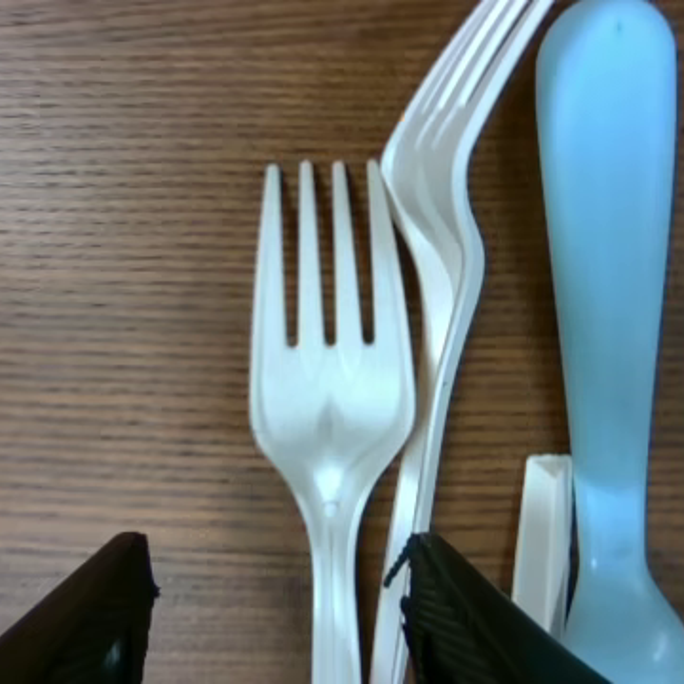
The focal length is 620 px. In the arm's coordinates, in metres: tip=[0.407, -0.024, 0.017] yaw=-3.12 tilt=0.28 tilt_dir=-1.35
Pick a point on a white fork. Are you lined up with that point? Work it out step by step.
White fork: pixel (331, 390)
Spot straight below the gripper: (285, 503)
Offset right in the picture ≈ 0.008 m
Offset up in the picture ≈ 0.023 m
Picture right, in the arm's axes = (cos(yaw), sin(yaw)) = (cos(-3.12), sin(-3.12)) = (-1.000, -0.022)
Picture up, in the arm's axes = (-sin(yaw), cos(yaw)) = (0.022, -1.000)
Move = offset right × picture right + offset up × picture up = 0.008 × (-1.000, -0.022) + 0.023 × (0.022, -1.000) = (-0.007, -0.023) m
Goal = tip + move = (0.407, -0.024) + (-0.007, -0.023) = (0.400, -0.047) m
Distance to move = √((-0.007)² + (-0.023)²) = 0.024 m
Lined up (within 0.02 m)? 0.024 ≥ 0.02, so no
